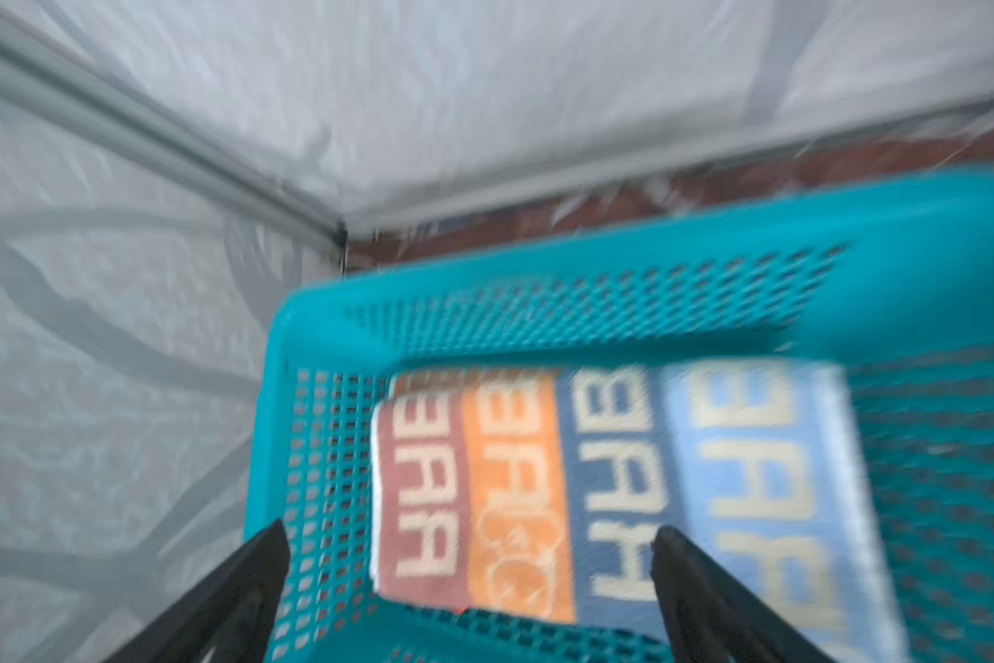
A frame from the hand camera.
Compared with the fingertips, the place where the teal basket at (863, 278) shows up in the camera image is higher.
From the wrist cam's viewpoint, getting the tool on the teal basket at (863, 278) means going up.
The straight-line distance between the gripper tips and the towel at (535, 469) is 143 mm.
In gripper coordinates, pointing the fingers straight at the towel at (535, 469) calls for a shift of 43 mm right and 83 mm down.
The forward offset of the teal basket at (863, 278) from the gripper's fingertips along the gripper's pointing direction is 82 mm.
